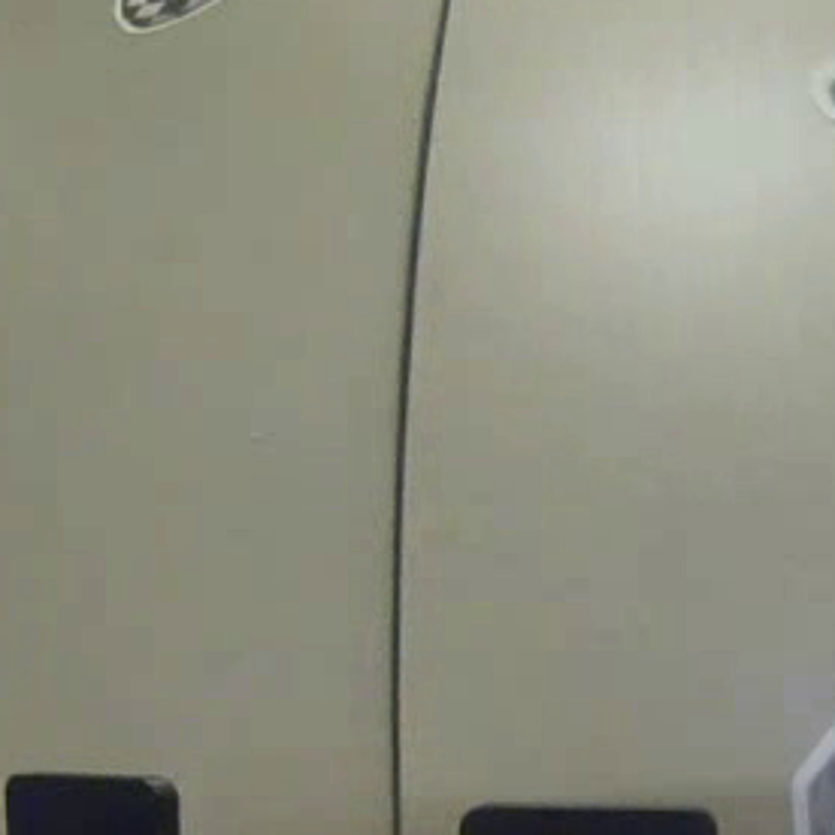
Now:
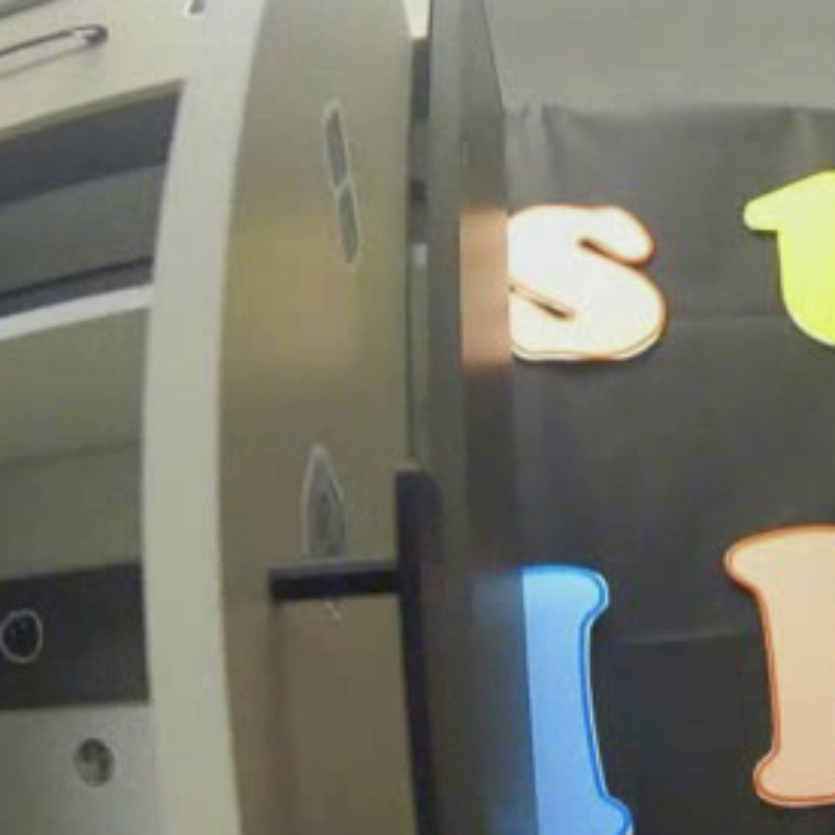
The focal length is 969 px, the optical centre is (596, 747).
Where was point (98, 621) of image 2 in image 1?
hidden
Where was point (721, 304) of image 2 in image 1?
out of view
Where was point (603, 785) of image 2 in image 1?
out of view
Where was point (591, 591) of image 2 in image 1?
out of view
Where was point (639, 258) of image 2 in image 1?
out of view
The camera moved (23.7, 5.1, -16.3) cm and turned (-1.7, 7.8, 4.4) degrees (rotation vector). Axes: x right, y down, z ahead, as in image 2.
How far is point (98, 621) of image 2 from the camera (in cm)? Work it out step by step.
Match in image 1: hidden, so can't triangulate
Depth by eye ≈ 64.1 cm
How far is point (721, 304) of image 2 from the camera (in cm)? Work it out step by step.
Match in image 1: out of view, so can't triangulate
Depth by eye ≈ 93.7 cm
